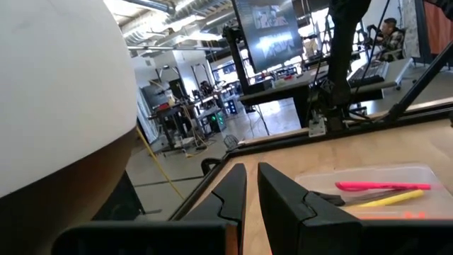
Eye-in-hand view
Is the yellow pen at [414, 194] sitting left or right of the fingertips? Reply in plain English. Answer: To grasp the yellow pen at [414, 194], the jaws have to slide right.
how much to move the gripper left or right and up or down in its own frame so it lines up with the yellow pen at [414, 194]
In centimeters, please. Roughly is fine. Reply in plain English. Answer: The alignment correction needed for the yellow pen at [414, 194] in the gripper frame is 29 centimeters right and 17 centimeters down.
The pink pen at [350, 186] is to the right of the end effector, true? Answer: yes
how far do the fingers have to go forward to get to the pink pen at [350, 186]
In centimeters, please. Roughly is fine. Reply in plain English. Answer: To be level with the pink pen at [350, 186], the gripper must still advance 27 centimeters.
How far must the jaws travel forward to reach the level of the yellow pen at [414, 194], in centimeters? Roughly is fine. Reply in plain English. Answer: Depth-wise, along the approach, the yellow pen at [414, 194] lies in front of the fingers by 21 centimeters.
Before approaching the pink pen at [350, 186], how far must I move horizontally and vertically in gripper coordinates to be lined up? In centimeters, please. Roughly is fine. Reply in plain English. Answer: To center the pink pen at [350, 186] on the tool axis, the gripper moves 22 centimeters right and 19 centimeters down.
